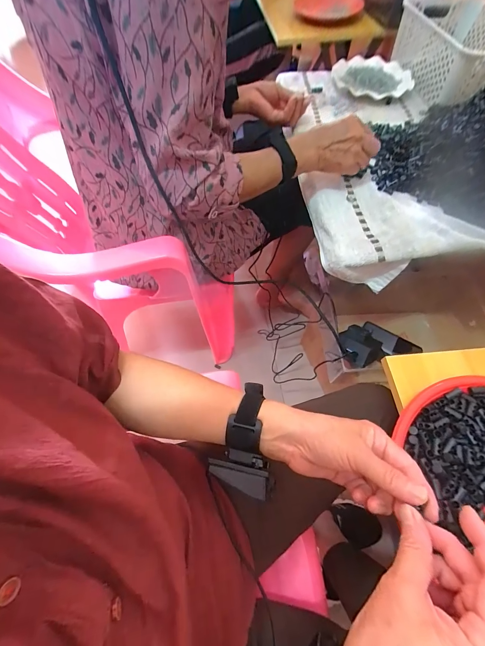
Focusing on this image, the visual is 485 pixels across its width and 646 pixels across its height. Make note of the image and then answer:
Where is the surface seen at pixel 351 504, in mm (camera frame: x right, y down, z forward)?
(266, 442, 714)

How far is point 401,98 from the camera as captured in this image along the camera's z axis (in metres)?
0.657

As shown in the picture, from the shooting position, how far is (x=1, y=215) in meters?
0.535

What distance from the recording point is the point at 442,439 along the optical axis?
31.5 cm

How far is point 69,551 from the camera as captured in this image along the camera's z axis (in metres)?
0.197

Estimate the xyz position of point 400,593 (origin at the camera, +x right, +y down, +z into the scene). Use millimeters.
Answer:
(99, 169, 183)

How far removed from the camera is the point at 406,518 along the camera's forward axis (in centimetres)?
22.0

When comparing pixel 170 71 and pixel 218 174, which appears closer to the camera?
pixel 170 71

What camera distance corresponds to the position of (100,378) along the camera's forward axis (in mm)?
298

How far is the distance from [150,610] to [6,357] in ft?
0.676

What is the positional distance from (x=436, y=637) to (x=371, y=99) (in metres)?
0.847

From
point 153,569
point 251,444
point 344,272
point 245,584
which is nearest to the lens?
point 153,569

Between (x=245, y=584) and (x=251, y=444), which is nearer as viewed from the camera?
(x=251, y=444)

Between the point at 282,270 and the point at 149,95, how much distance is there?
57.3 cm

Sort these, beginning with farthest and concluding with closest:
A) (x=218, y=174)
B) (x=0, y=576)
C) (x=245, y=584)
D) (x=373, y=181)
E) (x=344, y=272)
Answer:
(x=373, y=181) → (x=344, y=272) → (x=218, y=174) → (x=245, y=584) → (x=0, y=576)

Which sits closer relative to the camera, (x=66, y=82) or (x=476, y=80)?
(x=66, y=82)

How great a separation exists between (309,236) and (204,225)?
0.967 ft

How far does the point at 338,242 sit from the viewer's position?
18.58 inches

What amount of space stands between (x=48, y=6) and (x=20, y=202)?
0.388 metres

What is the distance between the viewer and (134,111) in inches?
13.09

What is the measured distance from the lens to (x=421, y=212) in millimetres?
493

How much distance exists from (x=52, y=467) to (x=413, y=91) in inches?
36.64

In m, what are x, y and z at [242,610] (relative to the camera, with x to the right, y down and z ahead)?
(0.000, 0.294, 0.299)
